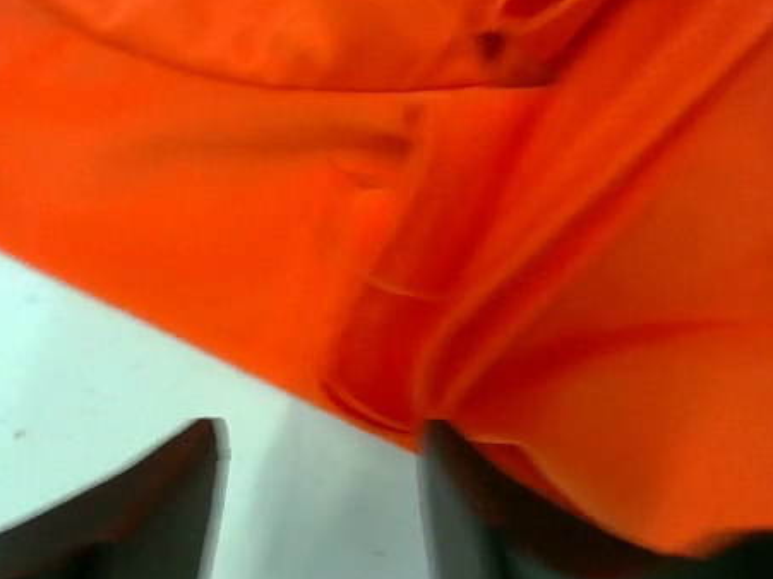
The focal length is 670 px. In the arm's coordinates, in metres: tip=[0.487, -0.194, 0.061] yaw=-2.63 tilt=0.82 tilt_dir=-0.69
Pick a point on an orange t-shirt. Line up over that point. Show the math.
Orange t-shirt: pixel (549, 196)
Where the gripper would land: (367, 397)
Gap right in the picture ≈ 0.045 m
Gap up in the picture ≈ 0.052 m
Picture right, in the arm's axes = (cos(yaw), sin(yaw)) = (cos(-2.63), sin(-2.63)) = (-0.872, -0.490)
Picture up, in the arm's axes = (-sin(yaw), cos(yaw)) = (0.490, -0.872)
Move = gap right * picture right + gap up * picture up = 0.045 * (-0.872, -0.490) + 0.052 * (0.490, -0.872) = (-0.014, -0.067) m
Goal = tip + move = (0.487, -0.194) + (-0.014, -0.067) = (0.473, -0.261) m
Distance to move = sqrt((-0.014)^2 + (-0.067)^2) = 0.068 m
Lined up before moving (within 0.02 m)? 0.068 >= 0.02, so no
